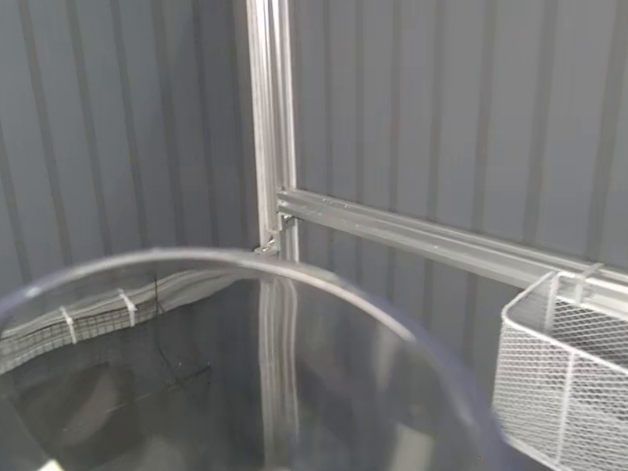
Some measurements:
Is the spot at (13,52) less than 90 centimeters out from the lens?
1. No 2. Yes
2
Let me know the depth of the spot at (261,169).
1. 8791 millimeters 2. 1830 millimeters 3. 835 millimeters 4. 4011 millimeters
3
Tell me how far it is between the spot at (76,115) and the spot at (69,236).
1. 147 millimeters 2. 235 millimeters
1
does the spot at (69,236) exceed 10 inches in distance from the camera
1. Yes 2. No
1
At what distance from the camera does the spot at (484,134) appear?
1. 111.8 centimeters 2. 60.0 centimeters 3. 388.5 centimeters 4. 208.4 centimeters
2
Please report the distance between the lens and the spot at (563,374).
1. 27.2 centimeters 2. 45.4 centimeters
2
